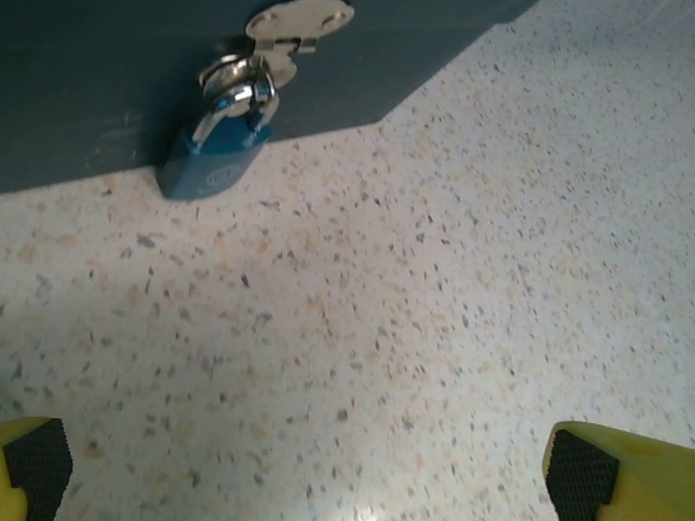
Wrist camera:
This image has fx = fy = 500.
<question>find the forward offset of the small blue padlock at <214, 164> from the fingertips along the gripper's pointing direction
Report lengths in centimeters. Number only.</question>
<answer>5.3</answer>
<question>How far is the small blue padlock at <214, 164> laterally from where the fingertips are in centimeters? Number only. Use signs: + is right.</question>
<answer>-2.3</answer>
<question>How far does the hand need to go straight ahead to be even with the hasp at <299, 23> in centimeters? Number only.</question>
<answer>3.4</answer>
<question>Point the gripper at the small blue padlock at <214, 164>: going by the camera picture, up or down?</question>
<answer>up</answer>
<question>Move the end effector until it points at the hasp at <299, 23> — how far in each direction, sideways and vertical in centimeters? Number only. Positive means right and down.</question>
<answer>-0.1, -7.1</answer>
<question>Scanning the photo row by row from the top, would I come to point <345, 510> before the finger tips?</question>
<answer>no</answer>
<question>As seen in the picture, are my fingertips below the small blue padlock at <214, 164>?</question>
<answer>yes</answer>
